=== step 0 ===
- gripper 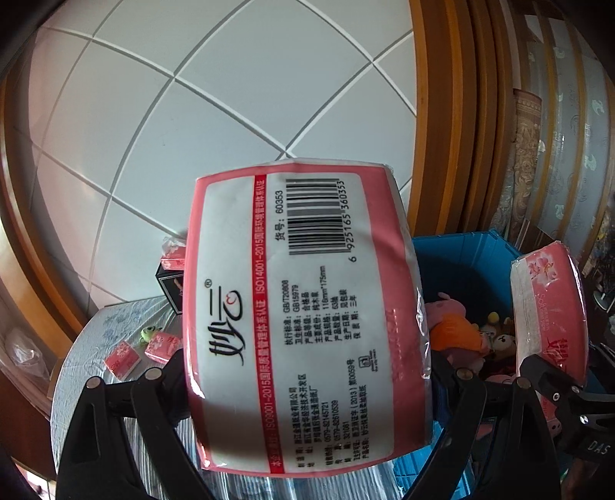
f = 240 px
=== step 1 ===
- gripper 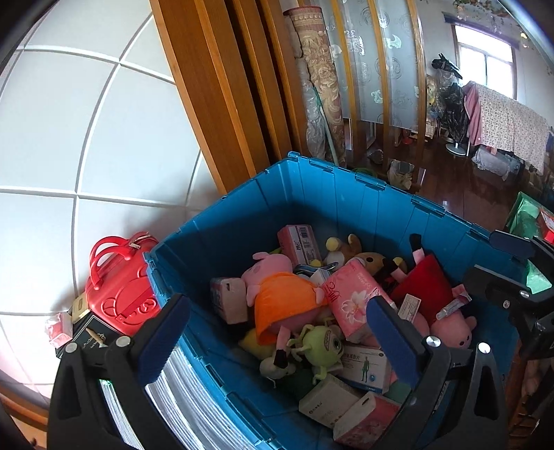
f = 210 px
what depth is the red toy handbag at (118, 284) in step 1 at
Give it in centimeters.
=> 43.7
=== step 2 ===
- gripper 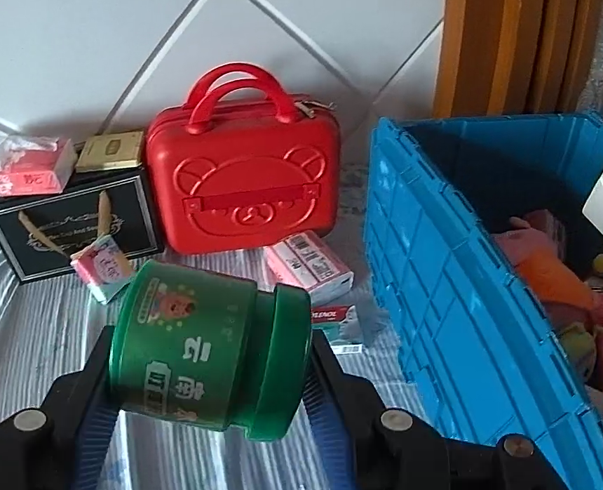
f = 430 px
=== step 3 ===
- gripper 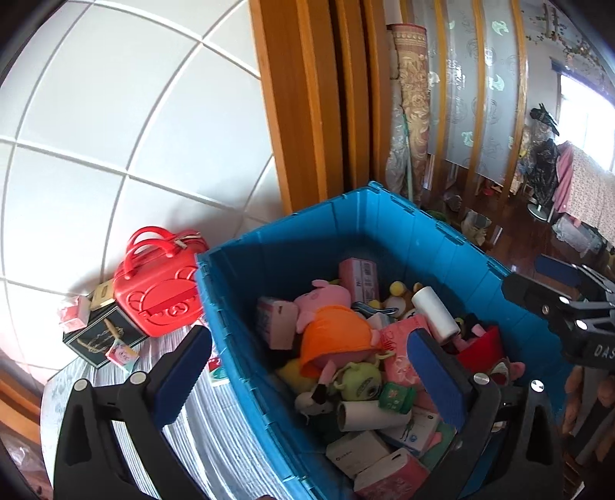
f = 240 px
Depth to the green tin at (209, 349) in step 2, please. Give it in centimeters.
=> 8.8
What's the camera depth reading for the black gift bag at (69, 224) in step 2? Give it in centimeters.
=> 62.2
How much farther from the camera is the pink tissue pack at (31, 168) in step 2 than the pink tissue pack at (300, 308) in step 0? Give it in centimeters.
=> 45.6
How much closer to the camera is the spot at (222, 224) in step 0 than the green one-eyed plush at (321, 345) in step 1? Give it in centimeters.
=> 18.4
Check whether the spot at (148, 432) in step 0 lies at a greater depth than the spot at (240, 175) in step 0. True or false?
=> false
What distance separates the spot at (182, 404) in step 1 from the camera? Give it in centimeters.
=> 36.4
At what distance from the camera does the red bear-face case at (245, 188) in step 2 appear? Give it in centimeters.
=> 63.9
